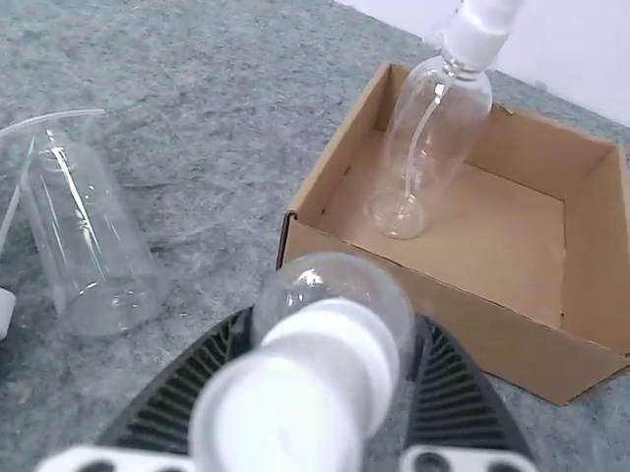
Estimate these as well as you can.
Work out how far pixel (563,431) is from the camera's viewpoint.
0.208 metres.

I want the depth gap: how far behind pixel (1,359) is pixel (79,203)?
My estimate is 0.046 metres.

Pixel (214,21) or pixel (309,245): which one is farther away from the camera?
pixel (214,21)

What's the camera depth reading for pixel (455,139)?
0.211 metres from the camera.

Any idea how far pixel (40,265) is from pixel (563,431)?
That's roughly 0.258 metres.

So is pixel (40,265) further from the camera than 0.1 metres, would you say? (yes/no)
Yes.

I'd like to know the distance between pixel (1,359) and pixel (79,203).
roughly 0.083 metres

